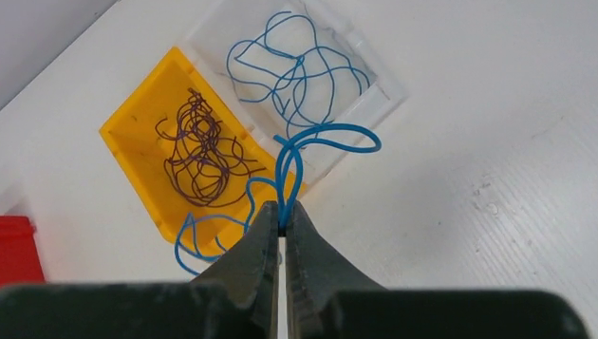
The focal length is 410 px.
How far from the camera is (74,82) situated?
0.54m

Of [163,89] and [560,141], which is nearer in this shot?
[560,141]

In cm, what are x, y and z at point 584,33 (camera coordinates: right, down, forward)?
(23.8, -11.4, 34.5)

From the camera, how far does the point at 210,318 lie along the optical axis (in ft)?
0.10

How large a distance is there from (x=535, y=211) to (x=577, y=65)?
12.6 centimetres

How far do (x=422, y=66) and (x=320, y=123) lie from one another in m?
0.11

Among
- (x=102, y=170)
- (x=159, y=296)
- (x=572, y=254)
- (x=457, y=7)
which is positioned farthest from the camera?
(x=102, y=170)

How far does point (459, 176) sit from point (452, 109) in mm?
60

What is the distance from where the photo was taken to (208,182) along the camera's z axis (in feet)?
1.43

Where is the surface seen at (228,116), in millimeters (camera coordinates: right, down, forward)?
(-64, -48, 355)

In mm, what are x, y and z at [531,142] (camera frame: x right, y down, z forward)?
(193, -23, 347)

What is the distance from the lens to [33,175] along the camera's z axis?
54.1 cm

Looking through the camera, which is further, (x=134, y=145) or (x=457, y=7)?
(x=134, y=145)

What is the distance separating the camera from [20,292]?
0.03 meters

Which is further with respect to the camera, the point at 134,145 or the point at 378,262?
the point at 134,145

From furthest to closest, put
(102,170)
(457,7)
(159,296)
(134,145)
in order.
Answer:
(102,170) > (134,145) > (457,7) > (159,296)

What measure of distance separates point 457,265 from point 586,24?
0.751ft

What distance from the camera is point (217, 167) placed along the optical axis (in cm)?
43.6

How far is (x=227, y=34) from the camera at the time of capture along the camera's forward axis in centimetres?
45.6

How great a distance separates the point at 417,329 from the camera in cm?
3.1

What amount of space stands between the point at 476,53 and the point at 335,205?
0.19 meters

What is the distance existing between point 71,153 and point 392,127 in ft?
1.34

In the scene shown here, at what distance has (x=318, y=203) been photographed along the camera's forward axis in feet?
1.32
